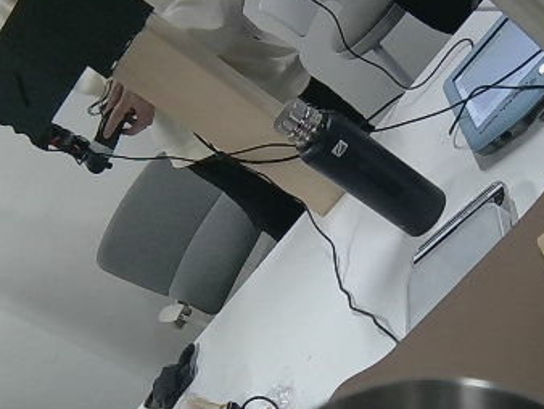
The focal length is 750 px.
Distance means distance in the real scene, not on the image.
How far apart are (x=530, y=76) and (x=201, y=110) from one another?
0.513 meters

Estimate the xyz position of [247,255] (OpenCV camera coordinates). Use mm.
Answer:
(-81, 168, 2497)

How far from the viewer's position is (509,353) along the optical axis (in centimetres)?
49.4

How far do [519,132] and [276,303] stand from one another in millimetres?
523

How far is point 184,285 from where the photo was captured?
2375 millimetres

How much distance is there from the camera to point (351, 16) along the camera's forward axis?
1.907 meters

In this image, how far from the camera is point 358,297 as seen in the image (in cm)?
97.7

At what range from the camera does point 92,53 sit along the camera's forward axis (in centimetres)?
113.4

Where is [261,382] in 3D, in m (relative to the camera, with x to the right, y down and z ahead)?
(-0.016, 0.261, 1.094)

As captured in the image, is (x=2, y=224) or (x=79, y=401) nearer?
(x=2, y=224)

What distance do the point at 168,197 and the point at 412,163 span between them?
1.485 metres

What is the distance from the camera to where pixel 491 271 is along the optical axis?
56.6 cm

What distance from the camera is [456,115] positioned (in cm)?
98.1

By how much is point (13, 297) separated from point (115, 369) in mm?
461

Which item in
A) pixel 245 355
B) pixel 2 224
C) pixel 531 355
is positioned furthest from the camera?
pixel 2 224

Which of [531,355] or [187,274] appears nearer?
[531,355]

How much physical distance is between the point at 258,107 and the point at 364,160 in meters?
0.340

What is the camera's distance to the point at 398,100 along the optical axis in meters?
1.265

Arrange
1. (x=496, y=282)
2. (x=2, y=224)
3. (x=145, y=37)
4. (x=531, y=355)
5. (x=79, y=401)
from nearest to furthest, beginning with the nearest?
(x=531, y=355), (x=496, y=282), (x=145, y=37), (x=2, y=224), (x=79, y=401)

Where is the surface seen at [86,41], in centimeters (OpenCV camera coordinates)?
(-26.0, -22.9, 112.2)

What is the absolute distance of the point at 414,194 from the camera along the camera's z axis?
0.894m

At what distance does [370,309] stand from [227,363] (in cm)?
40.3

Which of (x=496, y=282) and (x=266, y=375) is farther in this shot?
(x=266, y=375)
